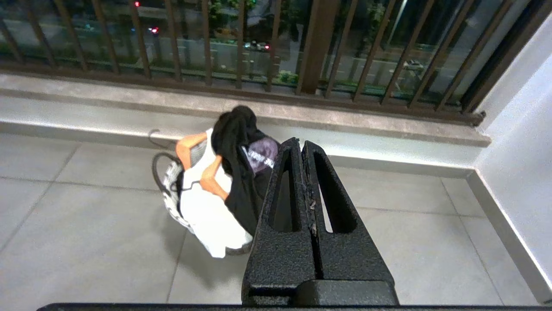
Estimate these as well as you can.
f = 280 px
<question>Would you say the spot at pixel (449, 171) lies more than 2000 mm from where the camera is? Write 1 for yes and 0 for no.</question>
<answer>0</answer>
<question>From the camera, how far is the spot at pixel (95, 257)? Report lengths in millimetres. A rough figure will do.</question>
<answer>The range from the camera to the spot at pixel (95, 257) is 944 mm.</answer>
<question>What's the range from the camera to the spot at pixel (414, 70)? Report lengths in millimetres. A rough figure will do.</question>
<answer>The camera's distance to the spot at pixel (414, 70) comes out to 1120 mm.</answer>
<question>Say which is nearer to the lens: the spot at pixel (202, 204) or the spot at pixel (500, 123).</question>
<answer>Between the spot at pixel (500, 123) and the spot at pixel (202, 204), the nearer to the camera turns out to be the spot at pixel (202, 204).</answer>
